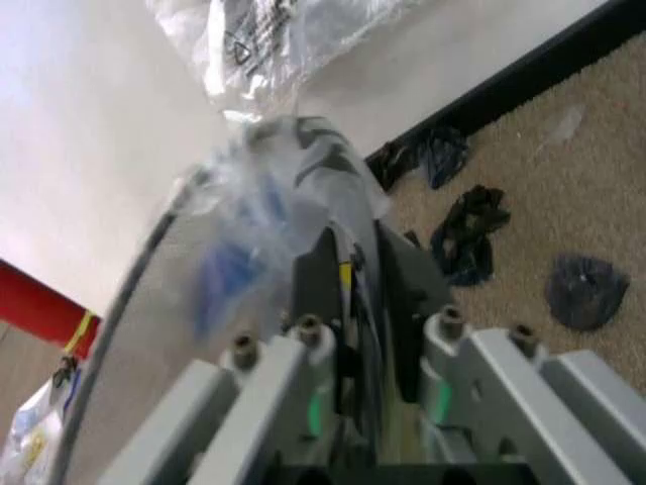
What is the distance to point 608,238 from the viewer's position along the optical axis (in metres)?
0.319

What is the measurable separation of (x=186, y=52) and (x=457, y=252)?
0.354 meters

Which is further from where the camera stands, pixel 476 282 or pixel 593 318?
pixel 476 282

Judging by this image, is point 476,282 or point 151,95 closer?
point 476,282

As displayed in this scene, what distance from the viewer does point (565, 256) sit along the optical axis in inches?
13.16

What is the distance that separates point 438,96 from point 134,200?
0.501m

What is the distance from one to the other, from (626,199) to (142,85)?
22.35 inches

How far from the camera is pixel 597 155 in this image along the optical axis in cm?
35.7

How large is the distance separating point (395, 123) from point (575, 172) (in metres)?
0.216

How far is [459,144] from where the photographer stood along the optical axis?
0.447 m

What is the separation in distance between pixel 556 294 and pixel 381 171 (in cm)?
25.7

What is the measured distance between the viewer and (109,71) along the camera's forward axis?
1.391 feet

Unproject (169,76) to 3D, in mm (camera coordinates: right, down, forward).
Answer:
(-198, -165, 427)

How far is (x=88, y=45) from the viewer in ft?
1.331

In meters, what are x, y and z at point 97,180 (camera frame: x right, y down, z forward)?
(-0.367, -0.079, 0.534)

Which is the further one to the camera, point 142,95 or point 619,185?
point 142,95

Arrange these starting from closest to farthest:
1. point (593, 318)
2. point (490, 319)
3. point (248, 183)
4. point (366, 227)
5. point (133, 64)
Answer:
point (366, 227) < point (248, 183) < point (593, 318) < point (490, 319) < point (133, 64)

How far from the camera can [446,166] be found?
0.454 m

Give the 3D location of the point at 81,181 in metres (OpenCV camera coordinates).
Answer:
(-0.396, -0.078, 0.537)

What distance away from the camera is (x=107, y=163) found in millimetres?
513

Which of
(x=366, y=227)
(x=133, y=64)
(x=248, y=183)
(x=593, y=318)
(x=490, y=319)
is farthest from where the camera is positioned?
(x=133, y=64)

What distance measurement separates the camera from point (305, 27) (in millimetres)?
311

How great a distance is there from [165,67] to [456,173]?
15.84 inches
